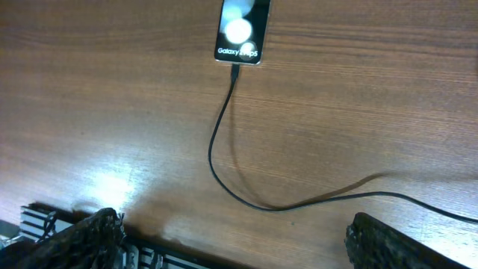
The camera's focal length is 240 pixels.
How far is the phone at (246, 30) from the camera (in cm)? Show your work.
Actual size ≈ 6.9 cm
Opposite edges: (219, 26), (265, 33)
Apparent size = √((265 - 219)² + (33 - 26)²) = 47 px
Depth = focal length × actual size / apparent size = 240 × 6.9 / 47 = 35.2 cm
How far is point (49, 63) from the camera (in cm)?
47.0
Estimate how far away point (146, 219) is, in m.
0.413
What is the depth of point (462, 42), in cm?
26.7
